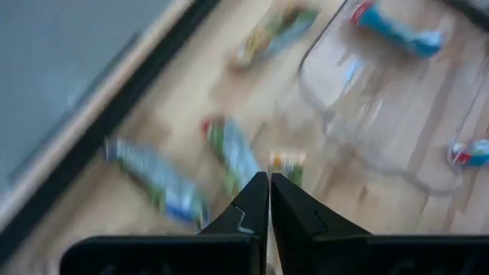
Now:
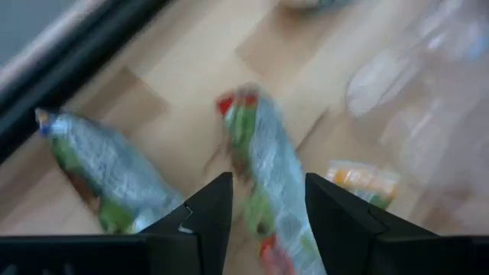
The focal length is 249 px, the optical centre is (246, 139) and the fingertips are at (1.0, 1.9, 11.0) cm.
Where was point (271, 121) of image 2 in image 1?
[233, 133]
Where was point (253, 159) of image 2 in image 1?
[226, 155]
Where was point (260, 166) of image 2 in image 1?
[230, 158]
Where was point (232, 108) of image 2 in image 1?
[210, 127]
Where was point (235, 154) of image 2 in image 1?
[215, 153]
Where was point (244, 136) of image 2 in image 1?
[219, 143]
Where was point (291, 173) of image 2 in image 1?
[247, 159]
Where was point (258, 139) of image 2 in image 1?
[227, 144]
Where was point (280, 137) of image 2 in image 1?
[239, 141]
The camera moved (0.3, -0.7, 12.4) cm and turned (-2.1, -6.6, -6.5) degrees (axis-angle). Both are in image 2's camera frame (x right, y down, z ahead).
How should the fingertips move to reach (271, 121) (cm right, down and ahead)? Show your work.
Same point in image 1: (233, 133)
Lens distortion: small
With the camera's turn undone = (233, 133) rotated by (2.1, 6.6, 6.5) degrees = (263, 124)
Parallax in x = 263 - 271 = -8 px, too small to triangulate
Estimated depth ≈ 15.0 cm
Right of the camera = (x - centre x) · depth / focal length = (271 - 246) · 15.0 / 249 = 1.5 cm
Down from the camera = (y - centre y) · depth / focal length = (121 - 139) · 15.0 / 249 = -1.1 cm
From the fingertips = (right, down, depth) - fingertips = (1.5, -1.1, 15.0) - (1.0, 1.9, 11.0) = (0.5, -3.0, 4.0) cm
Between the fingers? no
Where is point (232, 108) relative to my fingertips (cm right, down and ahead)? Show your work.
Same point in image 1: (210, 127)
Lens distortion: small
With the camera's turn undone = (210, 127) rotated by (2.1, 6.6, 6.5) degrees = (241, 116)
Parallax in x = 241 - 232 = 9 px, too small to triangulate
Estimated depth ≈ 14.8 cm
Right of the camera = (x - centre x) · depth / focal length = (232 - 246) · 14.8 / 249 = -0.8 cm
Down from the camera = (y - centre y) · depth / focal length = (108 - 139) · 14.8 / 249 = -1.8 cm
From the fingertips = (right, down, depth) - fingertips = (-0.8, -1.8, 14.8) - (1.0, 1.9, 11.0) = (-1.8, -3.7, 3.8) cm
Between the fingers? no
